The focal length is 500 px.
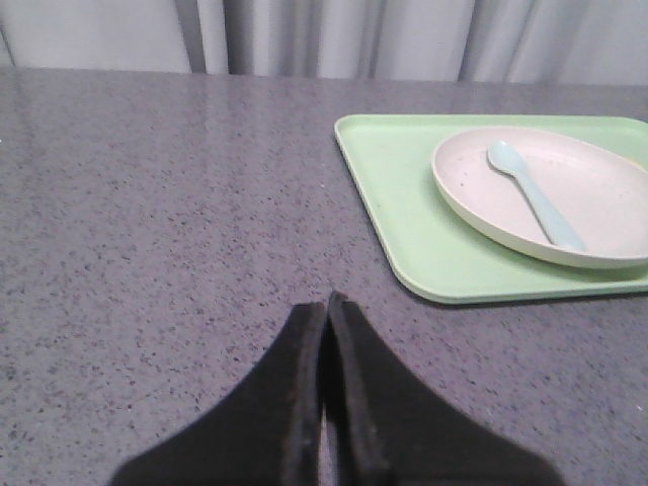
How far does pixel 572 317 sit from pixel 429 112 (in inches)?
12.63

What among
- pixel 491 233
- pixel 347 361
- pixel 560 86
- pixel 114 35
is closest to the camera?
pixel 347 361

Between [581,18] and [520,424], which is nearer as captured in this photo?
[520,424]

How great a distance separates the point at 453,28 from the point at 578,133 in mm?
201

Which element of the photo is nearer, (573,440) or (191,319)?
(573,440)

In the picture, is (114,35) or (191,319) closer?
(191,319)

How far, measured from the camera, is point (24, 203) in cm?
37.4

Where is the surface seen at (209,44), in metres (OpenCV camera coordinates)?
(-0.139, -0.212, 0.599)

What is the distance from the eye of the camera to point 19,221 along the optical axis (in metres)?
0.35

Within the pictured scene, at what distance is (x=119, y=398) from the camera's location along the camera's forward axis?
25.0cm

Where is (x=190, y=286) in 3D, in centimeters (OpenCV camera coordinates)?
(-8.6, 4.2, 31.8)

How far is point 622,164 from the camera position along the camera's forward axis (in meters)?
0.45

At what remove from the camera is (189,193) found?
0.40 metres

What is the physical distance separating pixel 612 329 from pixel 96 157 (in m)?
0.42

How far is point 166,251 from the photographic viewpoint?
34.3cm

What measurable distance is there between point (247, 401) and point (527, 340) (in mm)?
273

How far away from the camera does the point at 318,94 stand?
1.961 ft

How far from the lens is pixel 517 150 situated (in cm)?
48.7

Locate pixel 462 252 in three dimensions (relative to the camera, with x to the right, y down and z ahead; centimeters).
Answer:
(10.2, 2.4, 36.9)

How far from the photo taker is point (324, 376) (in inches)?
4.22

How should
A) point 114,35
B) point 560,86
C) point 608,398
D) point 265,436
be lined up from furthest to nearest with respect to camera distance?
point 560,86 > point 114,35 > point 608,398 > point 265,436

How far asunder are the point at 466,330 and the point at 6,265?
11.53 inches

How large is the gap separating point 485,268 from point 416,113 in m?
0.27
